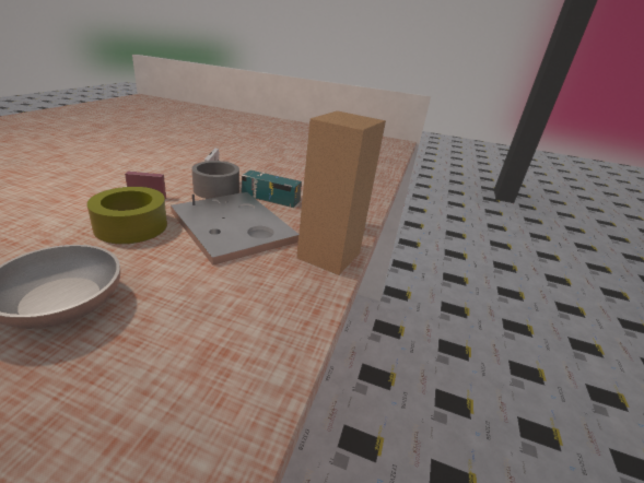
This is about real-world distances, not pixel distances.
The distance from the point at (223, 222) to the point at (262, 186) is 14.3 centimetres.
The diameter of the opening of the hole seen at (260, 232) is 4.4 centimetres.
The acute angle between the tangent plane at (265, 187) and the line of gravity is 1 deg.
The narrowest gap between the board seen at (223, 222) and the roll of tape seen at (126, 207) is 1.7 centimetres.
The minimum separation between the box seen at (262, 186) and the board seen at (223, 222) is 0.7 centimetres.
